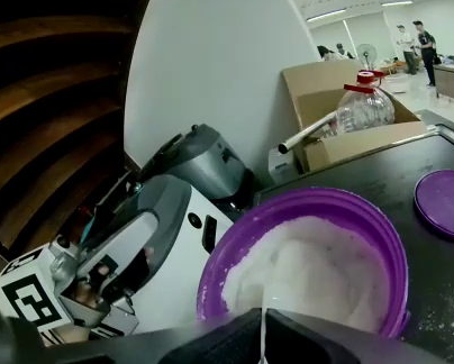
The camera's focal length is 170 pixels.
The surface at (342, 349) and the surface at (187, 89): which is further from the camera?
the surface at (187, 89)

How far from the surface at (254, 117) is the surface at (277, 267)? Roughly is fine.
approx. 127 cm

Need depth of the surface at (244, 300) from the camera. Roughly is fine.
approx. 13 cm

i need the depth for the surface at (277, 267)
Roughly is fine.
approx. 14 cm

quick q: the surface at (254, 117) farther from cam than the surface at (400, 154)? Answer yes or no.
yes

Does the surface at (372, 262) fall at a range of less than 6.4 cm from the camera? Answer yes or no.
no

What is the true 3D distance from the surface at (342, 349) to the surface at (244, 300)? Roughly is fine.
approx. 11 cm

